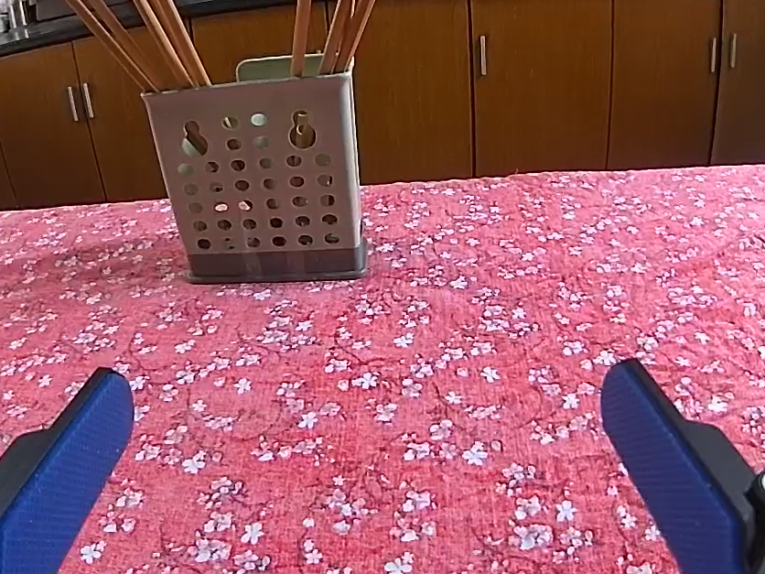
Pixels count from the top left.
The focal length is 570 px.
The real width of the perforated utensil holder at <260, 155> is roughly 5.1 in.
The distance from the camera to the perforated utensil holder at <260, 155> is 13.6 in.
